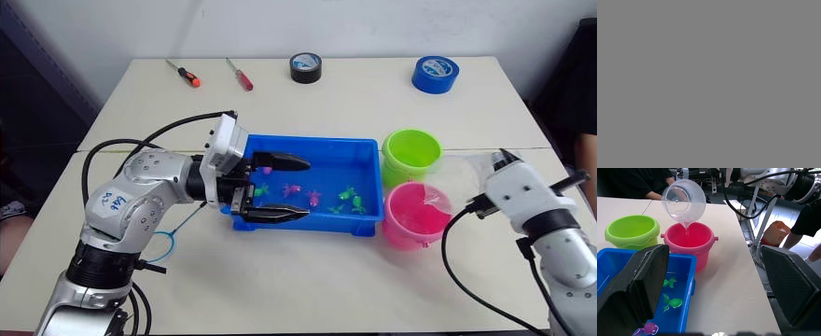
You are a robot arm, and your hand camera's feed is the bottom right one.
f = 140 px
From where this photo was taken, how far away is the surface at (608, 257)?
[A] 0.14 meters
[B] 0.29 meters
B
Could you estimate how far the surface at (676, 309) is from the camera?
[A] 0.12 meters
[B] 0.26 meters
B
Estimate the distance between the camera and the surface at (697, 296).
[A] 1.11 meters
[B] 0.57 meters
[C] 0.29 meters
[D] 0.15 meters
C
Can you tell if the surface at (738, 230) is closer to the camera than the surface at (660, 246)?
[A] Yes
[B] No
B
